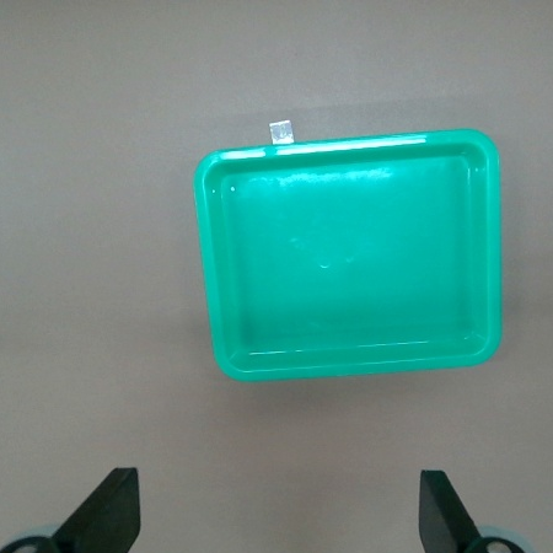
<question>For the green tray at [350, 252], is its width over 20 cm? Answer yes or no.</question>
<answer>yes</answer>
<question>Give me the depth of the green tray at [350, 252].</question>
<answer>The camera is 55.7 cm from the green tray at [350, 252].</answer>
